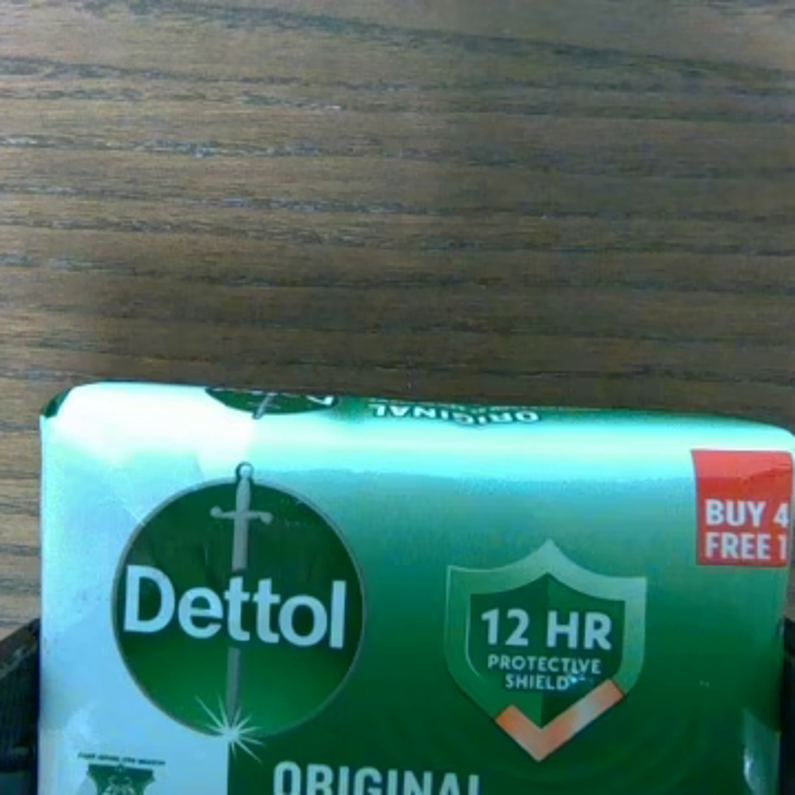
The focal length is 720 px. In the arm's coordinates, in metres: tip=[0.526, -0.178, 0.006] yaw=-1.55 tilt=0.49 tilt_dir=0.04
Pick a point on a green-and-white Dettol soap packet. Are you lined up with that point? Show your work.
Green-and-white Dettol soap packet: pixel (394, 597)
Where the gripper would land: (380, 652)
Offset right in the picture ≈ 0.001 m
Offset up in the picture ≈ 0.012 m
Picture right, in the arm's axes = (cos(yaw), sin(yaw)) = (cos(-1.55), sin(-1.55)) = (0.021, -1.000)
Picture up, in the arm's axes = (-sin(yaw), cos(yaw)) = (1.000, 0.021)
Move = offset right × picture right + offset up × picture up = 0.001 × (0.021, -1.000) + 0.012 × (1.000, 0.021) = (0.012, -0.001) m
Target = tip + move = (0.526, -0.178) + (0.012, -0.001) = (0.538, -0.179) m
Distance to move = √(0.012² + (-0.001)²) = 0.012 m
Lined up (within 0.02 m)? 0.012 < 0.02, so yes
